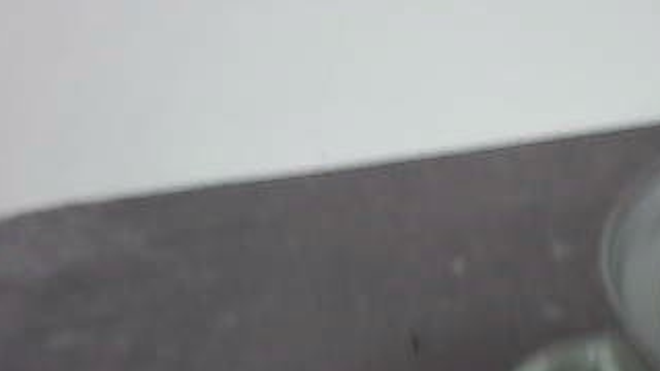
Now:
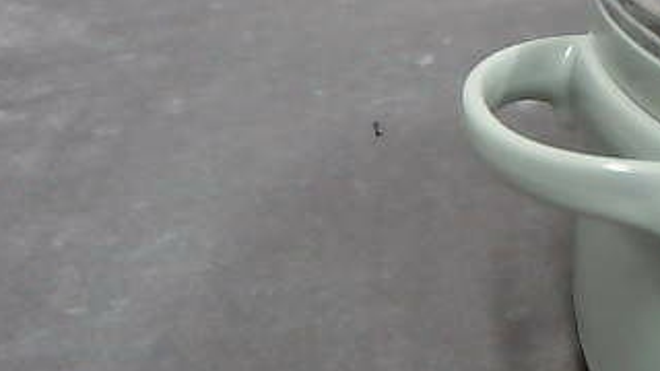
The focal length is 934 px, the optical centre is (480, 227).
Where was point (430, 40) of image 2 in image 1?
[460, 245]
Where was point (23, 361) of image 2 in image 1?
out of view
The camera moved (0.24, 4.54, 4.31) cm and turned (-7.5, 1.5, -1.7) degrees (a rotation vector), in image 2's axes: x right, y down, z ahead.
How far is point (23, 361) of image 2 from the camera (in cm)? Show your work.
Same point in image 1: out of view, so can't triangulate
Depth by eye ≈ 33.6 cm
